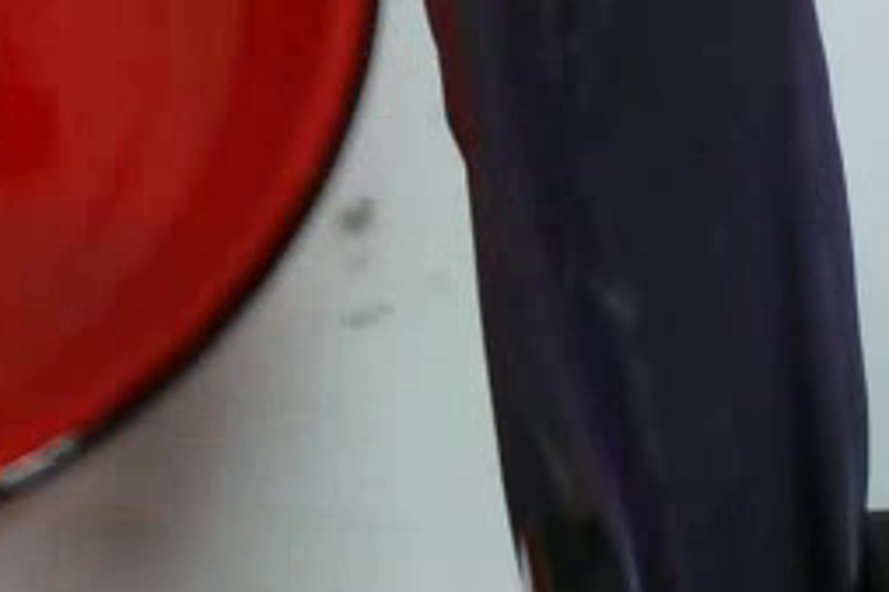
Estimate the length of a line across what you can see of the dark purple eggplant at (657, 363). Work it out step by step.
Physical size ≈ 3.3 cm
Opposite edges: (492, 391), (858, 331)
Apparent size = √((858 − 492)² + (391 − 331)²) = 371 px
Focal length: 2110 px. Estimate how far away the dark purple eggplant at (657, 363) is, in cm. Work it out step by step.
Depth = focal length × physical size / apparent size = 2110 × 3.3 / 371 = 18.8 cm
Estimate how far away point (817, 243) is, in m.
0.184
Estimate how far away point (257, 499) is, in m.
0.341
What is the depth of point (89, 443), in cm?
31.0
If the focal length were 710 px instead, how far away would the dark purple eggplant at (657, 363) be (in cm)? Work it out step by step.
Depth = focal length × physical size / apparent size = 710 × 3.3 / 371 = 6.3 cm
